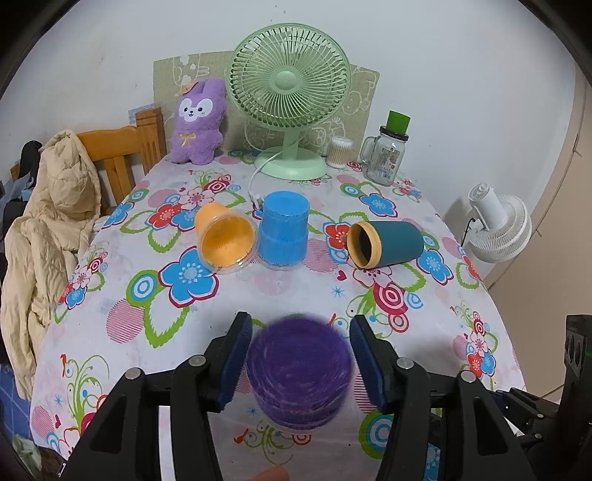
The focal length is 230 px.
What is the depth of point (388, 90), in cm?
45.6
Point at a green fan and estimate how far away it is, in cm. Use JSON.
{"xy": [288, 74], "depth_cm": 27.4}
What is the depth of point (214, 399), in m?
0.062
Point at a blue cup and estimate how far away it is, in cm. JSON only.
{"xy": [284, 222], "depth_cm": 24.6}
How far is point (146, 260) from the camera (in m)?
0.268
